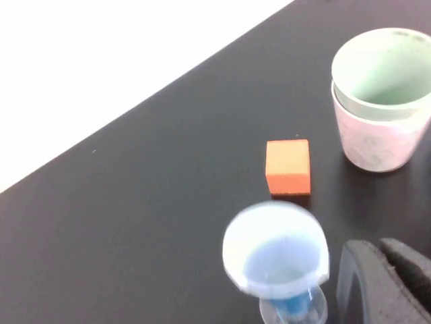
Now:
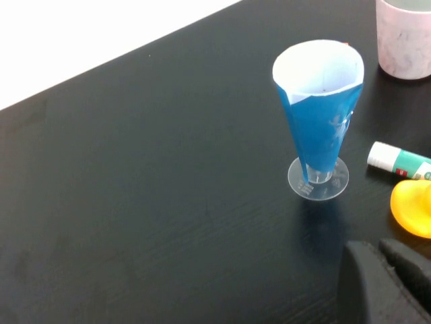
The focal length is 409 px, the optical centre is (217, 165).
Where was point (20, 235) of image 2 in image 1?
out of view
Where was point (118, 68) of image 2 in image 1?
[64, 166]
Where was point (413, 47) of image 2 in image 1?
[380, 149]
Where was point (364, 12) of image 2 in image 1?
[323, 84]
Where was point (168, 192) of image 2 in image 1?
out of view
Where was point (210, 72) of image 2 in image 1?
[164, 167]
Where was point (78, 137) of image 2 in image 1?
[22, 263]
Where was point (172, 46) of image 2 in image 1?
[121, 134]
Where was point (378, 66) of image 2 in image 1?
[343, 155]
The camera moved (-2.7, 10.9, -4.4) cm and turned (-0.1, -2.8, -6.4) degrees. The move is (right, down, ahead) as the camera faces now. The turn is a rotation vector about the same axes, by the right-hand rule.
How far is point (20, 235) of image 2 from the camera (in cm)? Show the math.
In image 1: out of view, so can't triangulate
Depth by eye ~ 39.9 cm
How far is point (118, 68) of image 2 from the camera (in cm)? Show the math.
In image 1: (64, 166)
Lens distortion: small
With the camera's turn undone = (64, 166) rotated by (0.1, 2.8, 6.4) degrees = (87, 150)
Shift in y = 150 - 68 = 82 px
Pixels from centre = 150 - 165 = -15 px
Depth = (focal length * move down - pixels from centre * move ahead) / shift = (409 * 10.9 - (-15) * (-4.4)) / 82 = (4458.1 - 66) / 82 = 4392.1 / 82 = 53.6 cm
